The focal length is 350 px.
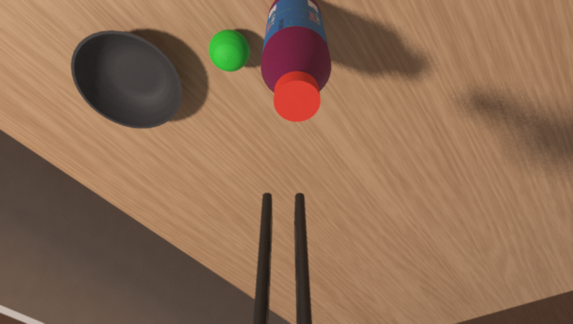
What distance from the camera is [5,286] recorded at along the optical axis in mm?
486

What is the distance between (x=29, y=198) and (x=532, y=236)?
0.799m

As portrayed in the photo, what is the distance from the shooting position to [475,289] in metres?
0.656

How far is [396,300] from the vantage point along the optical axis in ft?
2.243

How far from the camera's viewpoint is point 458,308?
2.300ft

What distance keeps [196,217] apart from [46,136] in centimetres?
22.1

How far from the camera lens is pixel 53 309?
52.1 centimetres

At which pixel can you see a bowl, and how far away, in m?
(126, 79), 0.387 m

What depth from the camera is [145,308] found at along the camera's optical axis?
64.5 centimetres

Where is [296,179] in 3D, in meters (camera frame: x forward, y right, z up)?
(0.485, 0.014, -0.025)

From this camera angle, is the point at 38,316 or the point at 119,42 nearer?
the point at 119,42

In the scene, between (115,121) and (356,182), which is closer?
(115,121)

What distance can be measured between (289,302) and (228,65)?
1.673 ft

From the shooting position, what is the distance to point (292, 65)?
0.233 meters

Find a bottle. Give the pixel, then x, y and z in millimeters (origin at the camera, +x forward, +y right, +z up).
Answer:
[295,58], at (236, 6, 69)

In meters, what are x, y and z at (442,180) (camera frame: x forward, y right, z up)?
(0.484, 0.214, -0.025)

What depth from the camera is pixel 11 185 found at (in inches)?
21.80

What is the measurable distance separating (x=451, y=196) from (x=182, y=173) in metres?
0.376

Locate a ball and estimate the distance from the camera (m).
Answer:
(229, 50), 0.331 m

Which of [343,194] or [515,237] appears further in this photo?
[515,237]
